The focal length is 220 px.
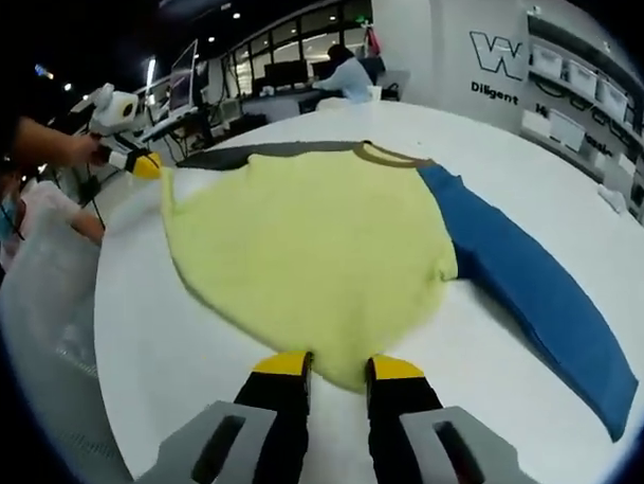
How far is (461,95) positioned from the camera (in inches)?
65.43

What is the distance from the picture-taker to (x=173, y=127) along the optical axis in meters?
0.517

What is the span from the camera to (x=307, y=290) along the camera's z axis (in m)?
0.155

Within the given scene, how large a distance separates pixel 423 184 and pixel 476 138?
1.273 ft

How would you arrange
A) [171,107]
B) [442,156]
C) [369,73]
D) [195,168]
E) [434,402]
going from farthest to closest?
[369,73] → [171,107] → [195,168] → [442,156] → [434,402]

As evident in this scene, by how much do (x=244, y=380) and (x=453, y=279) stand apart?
0.163 metres

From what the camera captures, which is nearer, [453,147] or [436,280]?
[436,280]

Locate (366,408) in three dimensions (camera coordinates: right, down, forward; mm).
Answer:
(23, 90, 95)

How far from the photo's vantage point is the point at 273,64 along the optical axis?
2041 millimetres

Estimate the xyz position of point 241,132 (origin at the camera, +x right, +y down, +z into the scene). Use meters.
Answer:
(-0.974, -1.308, 2.339)

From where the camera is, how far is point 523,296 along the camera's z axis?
11.9 centimetres

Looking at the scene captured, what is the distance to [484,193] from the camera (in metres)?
0.237

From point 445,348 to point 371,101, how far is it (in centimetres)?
99.9

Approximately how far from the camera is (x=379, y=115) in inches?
23.37

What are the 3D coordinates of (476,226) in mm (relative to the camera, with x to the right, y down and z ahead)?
(153, -17, 185)

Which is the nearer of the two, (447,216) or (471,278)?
(471,278)

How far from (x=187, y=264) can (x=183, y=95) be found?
660 mm

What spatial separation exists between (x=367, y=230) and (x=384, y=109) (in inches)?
27.61

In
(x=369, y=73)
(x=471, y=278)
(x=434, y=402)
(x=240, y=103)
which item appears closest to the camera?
(x=434, y=402)

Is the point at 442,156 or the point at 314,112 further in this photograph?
the point at 314,112

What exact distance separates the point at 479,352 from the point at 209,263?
0.225 meters

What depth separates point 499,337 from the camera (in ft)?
0.352

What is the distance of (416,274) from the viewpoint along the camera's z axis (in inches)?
6.07
